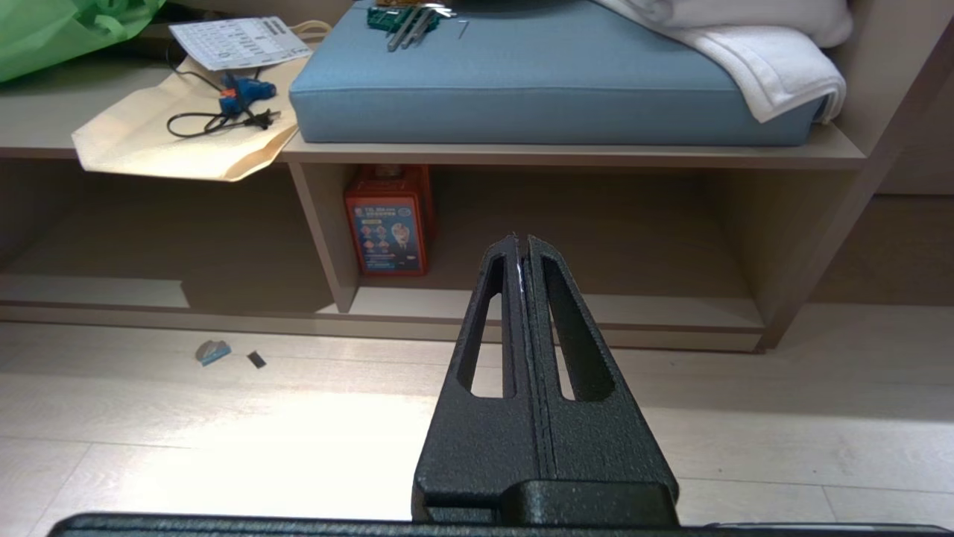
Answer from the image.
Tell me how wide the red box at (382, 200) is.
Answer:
13.6 cm
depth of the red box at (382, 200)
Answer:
87.2 cm
